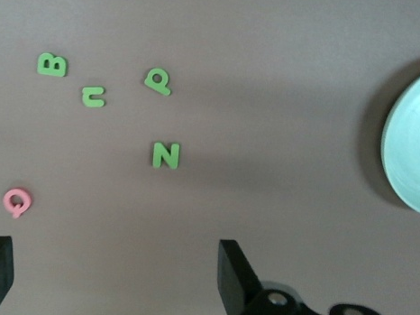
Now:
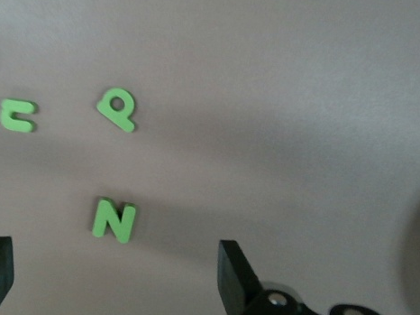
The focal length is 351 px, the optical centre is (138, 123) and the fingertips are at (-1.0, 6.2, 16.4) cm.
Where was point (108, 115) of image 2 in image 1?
[152, 86]
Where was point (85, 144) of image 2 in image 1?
[139, 108]
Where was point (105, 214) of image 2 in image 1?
[160, 151]
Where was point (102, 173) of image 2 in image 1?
[153, 126]
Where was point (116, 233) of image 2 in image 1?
[168, 163]
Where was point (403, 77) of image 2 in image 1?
[340, 29]
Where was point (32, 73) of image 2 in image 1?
[99, 67]
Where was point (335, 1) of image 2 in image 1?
out of view
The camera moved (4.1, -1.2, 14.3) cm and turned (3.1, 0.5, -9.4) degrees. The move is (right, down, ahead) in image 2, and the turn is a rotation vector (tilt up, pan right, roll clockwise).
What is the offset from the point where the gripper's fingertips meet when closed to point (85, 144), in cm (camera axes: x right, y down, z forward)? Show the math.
Match in image 1: (139, 108)
Lens distortion: small
Without the rotation = (139, 108) rotated by (-3.1, -0.5, 9.4) degrees = (137, 127)
Shift in x = 137 − 85 = 52 px
Pixels from centre = 137 − 138 = -1 px
Depth = (focal length × move right − pixels from centre × move ahead) ÷ shift = (351 × 4.1 − (-1) × 14.3) ÷ 52 = (1439.1 − (-14.3)) ÷ 52 = 1453.4 ÷ 52 = 28.0 cm
Right of the camera = (x − centre x) × depth ÷ focal length = (85 − 138) × 28.0 ÷ 351 = -4.2 cm
Down from the camera = (y − centre y) × depth ÷ focal length = (144 − 123) × 28.0 ÷ 351 = 1.7 cm
From the fingertips = (right, down, depth) − fingertips = (-4.2, 1.7, 28.0) − (-1.0, 6.2, 16.4) = (-3.2, -4.5, 11.6) cm
Would the fingertips close on that exact spot? no
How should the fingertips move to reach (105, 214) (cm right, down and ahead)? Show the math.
Match in image 1: (160, 151)
Lens distortion: small
Without the rotation = (160, 151) rotated by (-3.1, -0.5, 9.4) degrees = (151, 173)
Shift in x = 151 − 105 = 46 px
Pixels from centre = 151 − 138 = 13 px
Depth = (focal length × move right − pixels from centre × move ahead) ÷ shift = (351 × 4.1 − 13 × 14.3) ÷ 46 = (1439.1 − 185.9) ÷ 46 = 1253.2 ÷ 46 = 27.2 cm
Right of the camera = (x − centre x) × depth ÷ focal length = (105 − 138) × 27.2 ÷ 351 = -2.6 cm
Down from the camera = (y − centre y) × depth ÷ focal length = (214 − 123) × 27.2 ÷ 351 = 7.1 cm
From the fingertips = (right, down, depth) − fingertips = (-2.6, 7.1, 27.2) − (-1.0, 6.2, 16.4) = (-1.6, 0.9, 10.8) cm
Would the fingertips close on that exact spot? no
